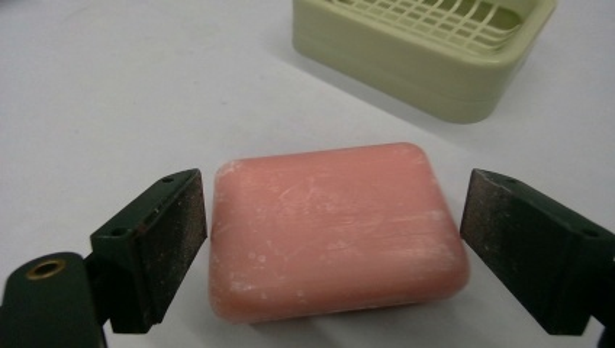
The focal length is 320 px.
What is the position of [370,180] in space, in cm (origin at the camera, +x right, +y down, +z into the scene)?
(1.9, 0.2, 9.2)

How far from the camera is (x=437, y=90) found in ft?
0.478

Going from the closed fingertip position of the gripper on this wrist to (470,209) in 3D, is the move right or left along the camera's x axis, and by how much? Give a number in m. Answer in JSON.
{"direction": "right", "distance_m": 0.039}

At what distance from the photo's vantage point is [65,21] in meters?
0.217

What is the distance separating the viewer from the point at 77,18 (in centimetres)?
21.9

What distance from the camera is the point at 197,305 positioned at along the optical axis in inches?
4.42

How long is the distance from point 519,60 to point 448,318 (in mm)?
111

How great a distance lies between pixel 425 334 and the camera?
10.5cm

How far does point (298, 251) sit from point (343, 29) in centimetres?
12.1

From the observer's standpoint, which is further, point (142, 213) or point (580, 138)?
point (580, 138)

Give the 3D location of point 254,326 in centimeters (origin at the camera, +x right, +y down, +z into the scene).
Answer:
(-1.8, 5.2, 10.7)

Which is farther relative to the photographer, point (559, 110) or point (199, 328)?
point (559, 110)

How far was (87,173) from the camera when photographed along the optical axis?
145 mm

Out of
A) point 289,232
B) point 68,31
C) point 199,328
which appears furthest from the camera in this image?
point 68,31

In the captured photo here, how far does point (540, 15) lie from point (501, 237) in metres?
0.128

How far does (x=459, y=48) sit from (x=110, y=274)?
14.9 centimetres

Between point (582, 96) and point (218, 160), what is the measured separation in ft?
0.613

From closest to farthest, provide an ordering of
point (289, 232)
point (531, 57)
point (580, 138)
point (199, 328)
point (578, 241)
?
point (578, 241) < point (289, 232) < point (199, 328) < point (580, 138) < point (531, 57)

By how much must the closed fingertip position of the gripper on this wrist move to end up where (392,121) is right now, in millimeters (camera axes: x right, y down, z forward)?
(33, -33, 44)

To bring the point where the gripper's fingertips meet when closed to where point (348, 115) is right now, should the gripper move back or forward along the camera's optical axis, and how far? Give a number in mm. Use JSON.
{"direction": "forward", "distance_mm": 47}

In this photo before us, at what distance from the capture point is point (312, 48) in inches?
6.98

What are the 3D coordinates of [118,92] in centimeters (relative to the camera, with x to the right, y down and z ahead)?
(-10.6, -4.6, 17.5)

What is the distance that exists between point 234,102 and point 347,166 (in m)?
0.095

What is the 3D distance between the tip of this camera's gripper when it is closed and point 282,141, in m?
0.050

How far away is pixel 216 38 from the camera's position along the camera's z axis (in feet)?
0.656

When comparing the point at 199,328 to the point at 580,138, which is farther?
the point at 580,138

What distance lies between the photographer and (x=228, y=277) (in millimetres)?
79
